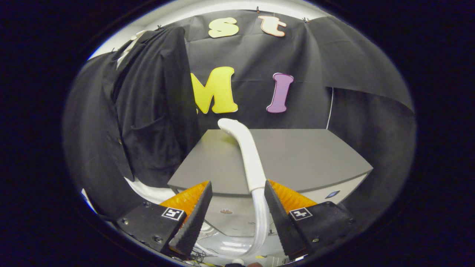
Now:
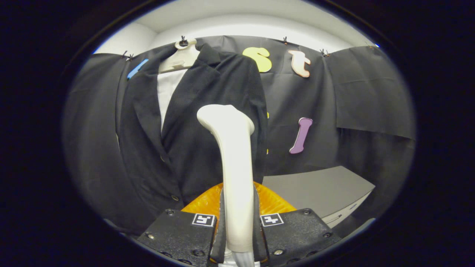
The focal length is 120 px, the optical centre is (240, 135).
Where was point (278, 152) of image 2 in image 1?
[252, 110]
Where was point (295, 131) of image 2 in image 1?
[271, 87]
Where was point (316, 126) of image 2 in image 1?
[300, 84]
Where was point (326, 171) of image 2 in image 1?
[300, 129]
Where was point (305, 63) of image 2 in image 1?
[279, 26]
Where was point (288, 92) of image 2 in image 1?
[258, 50]
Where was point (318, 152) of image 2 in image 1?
[304, 114]
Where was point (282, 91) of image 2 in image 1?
[250, 49]
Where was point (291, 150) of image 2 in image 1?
[268, 109]
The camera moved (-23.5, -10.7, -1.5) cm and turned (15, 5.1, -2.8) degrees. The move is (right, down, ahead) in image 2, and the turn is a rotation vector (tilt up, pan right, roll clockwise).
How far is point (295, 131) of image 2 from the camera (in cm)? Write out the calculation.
In image 1: (271, 87)
Lens distortion: too large to triangulate
Depth by eye ≈ 75.0 cm
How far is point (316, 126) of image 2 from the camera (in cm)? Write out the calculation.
In image 1: (300, 84)
Lens distortion: too large to triangulate
Depth by eye ≈ 75.6 cm
